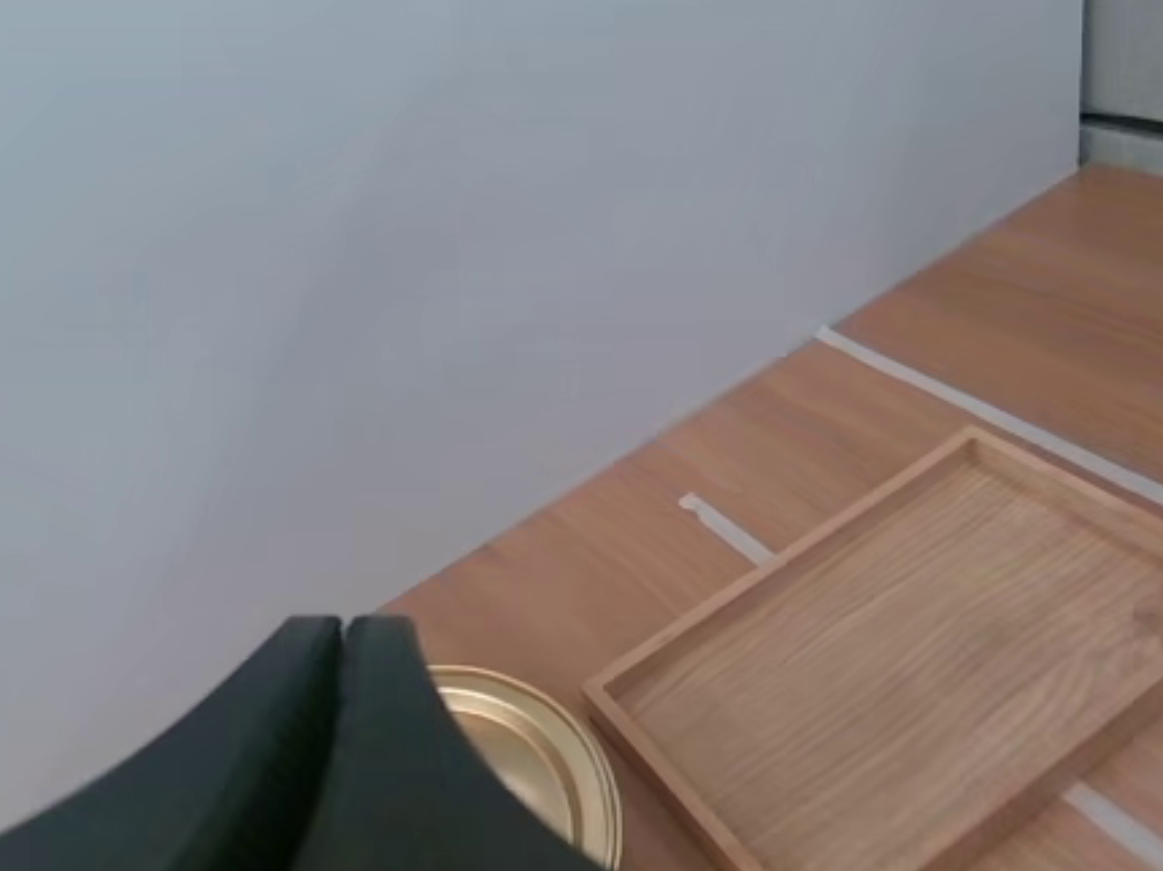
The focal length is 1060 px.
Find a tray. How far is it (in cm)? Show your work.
Position in the image: (883, 699)
Endpoints: (835, 520), (1052, 794)
Size in the image = √((1052 - 835)² + (794 - 520)²) = 350 px
Real size ≈ 16.2 cm
Depth = focal length · real size / size in the image = 1060 · 16.2 / 350 = 49.1 cm
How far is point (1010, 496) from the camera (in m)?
0.539
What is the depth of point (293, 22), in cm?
46.1
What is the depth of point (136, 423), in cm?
50.5
